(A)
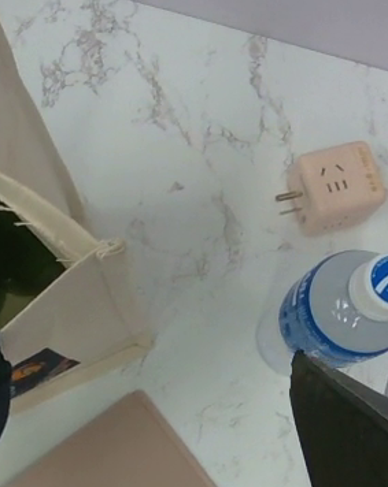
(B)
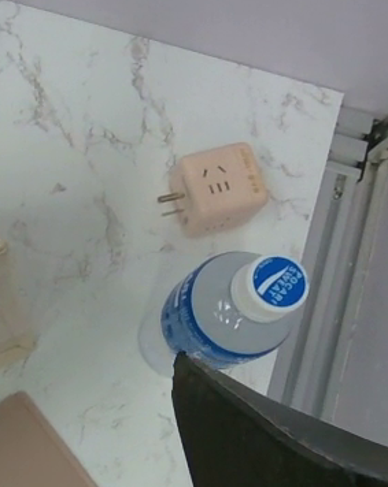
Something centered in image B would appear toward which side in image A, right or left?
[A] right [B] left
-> [A]
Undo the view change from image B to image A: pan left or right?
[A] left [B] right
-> [B]
